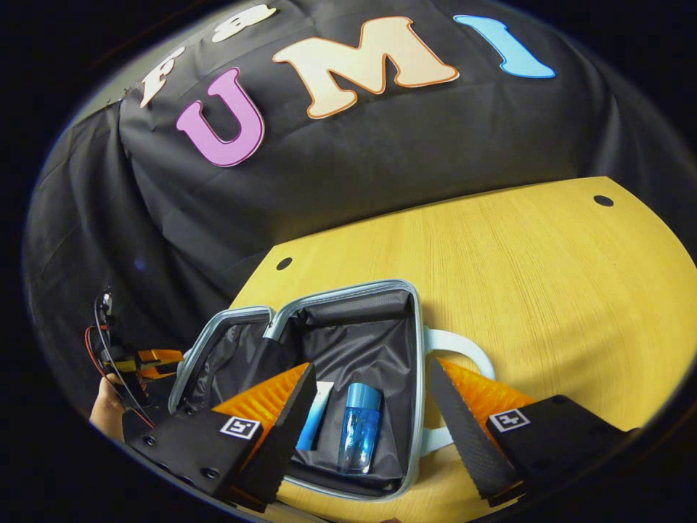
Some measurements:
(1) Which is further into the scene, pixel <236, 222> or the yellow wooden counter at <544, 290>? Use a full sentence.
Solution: In this photo, of pixel <236, 222> and the yellow wooden counter at <544, 290>, the more distant one is pixel <236, 222>.
